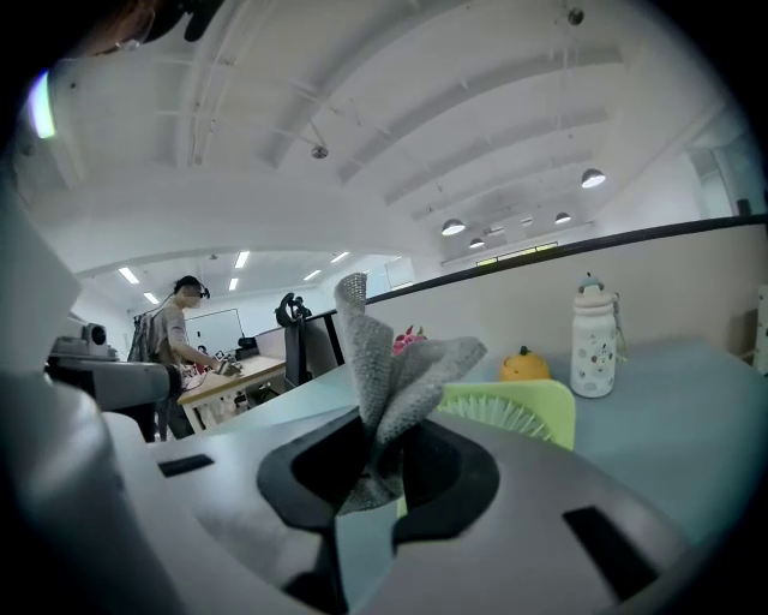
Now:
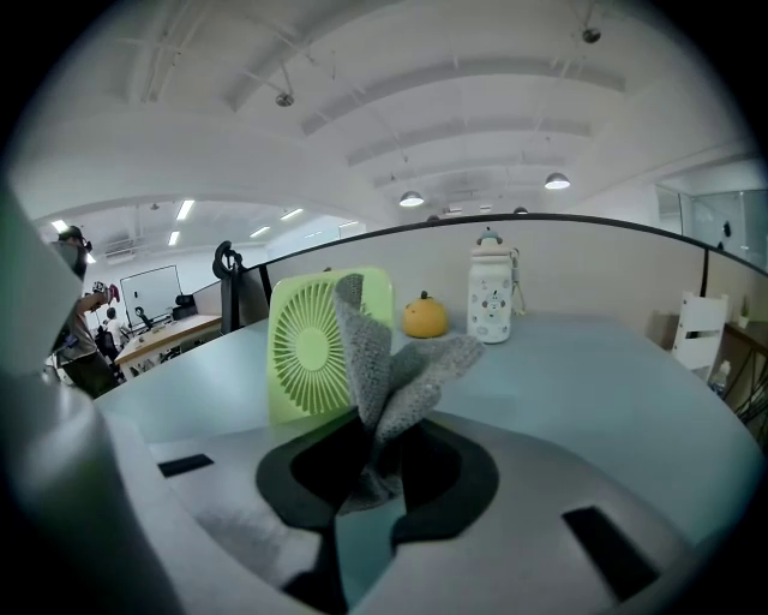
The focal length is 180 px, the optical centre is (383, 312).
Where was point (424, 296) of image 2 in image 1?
[523, 351]
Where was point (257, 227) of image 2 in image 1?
[309, 271]
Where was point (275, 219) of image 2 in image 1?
[325, 262]
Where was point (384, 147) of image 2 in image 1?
[417, 181]
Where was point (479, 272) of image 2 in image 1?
[586, 325]
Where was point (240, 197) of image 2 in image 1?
[293, 246]
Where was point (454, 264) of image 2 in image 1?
[540, 306]
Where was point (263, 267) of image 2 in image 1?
[328, 317]
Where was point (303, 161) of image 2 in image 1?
[345, 207]
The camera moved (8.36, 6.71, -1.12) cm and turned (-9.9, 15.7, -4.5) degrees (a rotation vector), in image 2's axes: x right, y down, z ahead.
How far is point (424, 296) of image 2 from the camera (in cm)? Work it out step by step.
In image 1: (523, 351)
Lens distortion: too large to triangulate
Estimated depth ≈ 34.8 cm
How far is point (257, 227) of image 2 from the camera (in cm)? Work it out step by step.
In image 1: (309, 271)
Lens distortion: too large to triangulate
Estimated depth ≈ 410.0 cm
